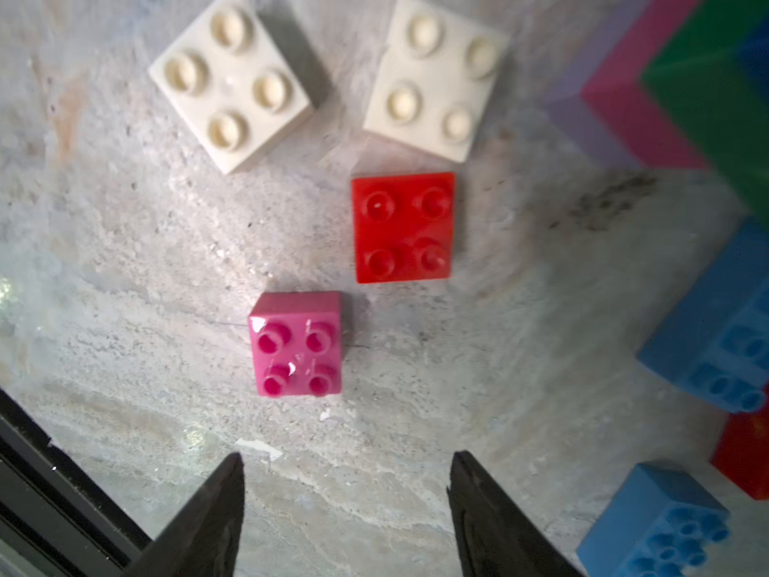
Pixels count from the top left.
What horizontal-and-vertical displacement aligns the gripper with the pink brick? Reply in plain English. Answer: Needs 0.02 m left and 0.02 m up to point at the pink brick.
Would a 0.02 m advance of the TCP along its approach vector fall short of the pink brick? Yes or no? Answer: yes
